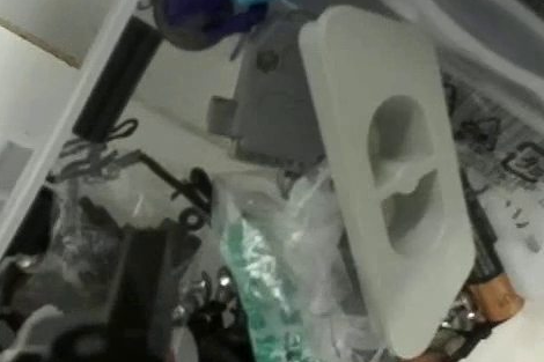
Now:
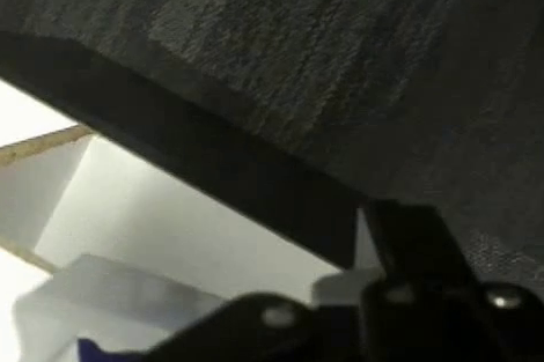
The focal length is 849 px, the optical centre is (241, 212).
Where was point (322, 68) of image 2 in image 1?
out of view
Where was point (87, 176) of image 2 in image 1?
out of view
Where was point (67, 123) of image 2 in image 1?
out of view
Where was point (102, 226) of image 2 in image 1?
out of view
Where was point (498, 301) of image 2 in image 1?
on the gripper
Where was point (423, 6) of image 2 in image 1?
out of view
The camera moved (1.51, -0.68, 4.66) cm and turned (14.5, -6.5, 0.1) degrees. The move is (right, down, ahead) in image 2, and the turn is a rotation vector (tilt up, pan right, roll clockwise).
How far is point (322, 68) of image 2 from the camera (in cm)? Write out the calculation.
In image 1: out of view, so can't triangulate
Depth by eye: about 106.1 cm
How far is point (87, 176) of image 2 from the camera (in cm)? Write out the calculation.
In image 1: out of view, so can't triangulate
Depth by eye: about 59.7 cm
